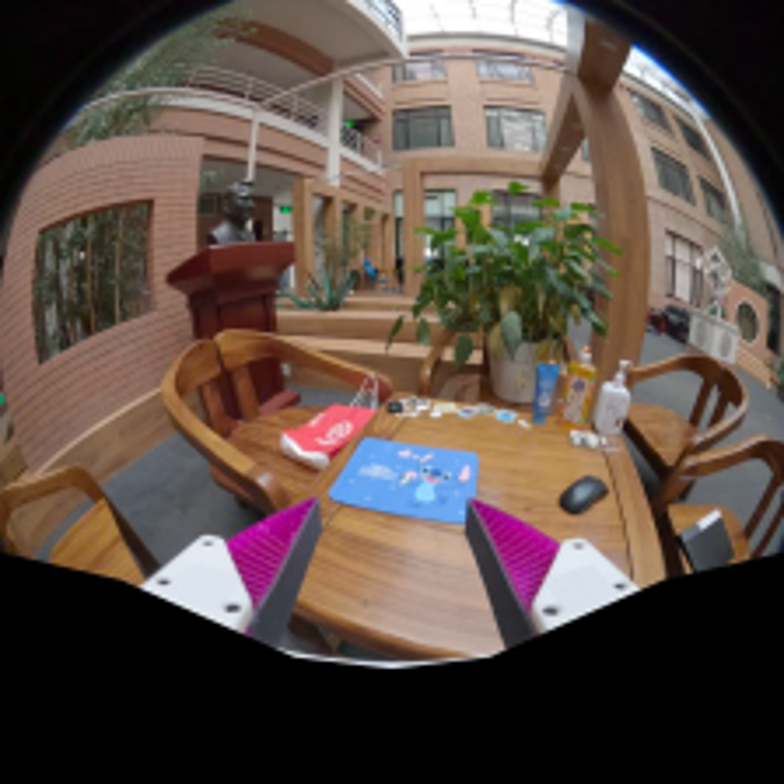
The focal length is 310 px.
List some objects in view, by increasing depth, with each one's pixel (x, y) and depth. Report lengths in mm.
- black computer mouse: [586, 491], 452 mm
- blue mouse pad: [435, 484], 550 mm
- wooden chair: [246, 460], 610 mm
- white pump bottle: [614, 400], 628 mm
- orange bottle: [579, 386], 658 mm
- blue tube: [547, 376], 700 mm
- red bag: [330, 432], 967 mm
- dark bust sculpture: [239, 194], 1273 mm
- red wooden podium: [225, 285], 1361 mm

